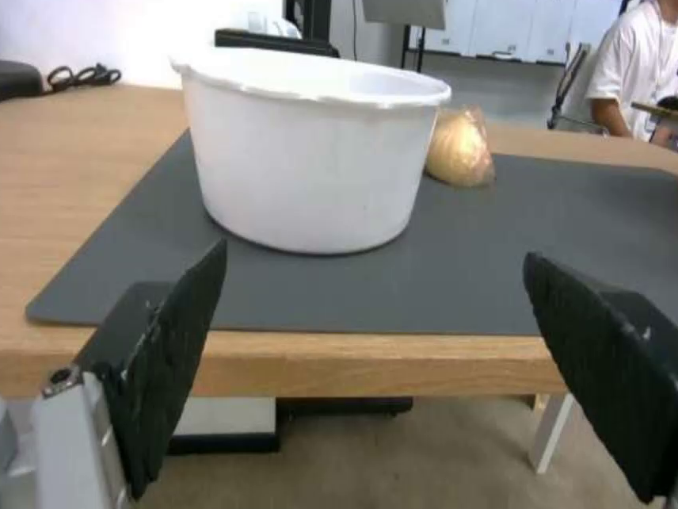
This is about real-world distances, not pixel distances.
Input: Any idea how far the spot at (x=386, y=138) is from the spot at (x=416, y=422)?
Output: 1.132 m or so.
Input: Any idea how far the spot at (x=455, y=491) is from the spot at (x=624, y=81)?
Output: 1.773 m or so.
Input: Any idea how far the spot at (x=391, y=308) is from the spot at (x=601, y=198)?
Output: 0.409 m or so.
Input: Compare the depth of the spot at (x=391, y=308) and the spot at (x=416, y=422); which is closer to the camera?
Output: The spot at (x=391, y=308) is closest.
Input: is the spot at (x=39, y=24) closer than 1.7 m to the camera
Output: yes
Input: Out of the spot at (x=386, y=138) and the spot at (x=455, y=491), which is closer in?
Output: Should be the spot at (x=386, y=138).
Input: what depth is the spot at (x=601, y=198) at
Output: Its depth is about 0.511 m.
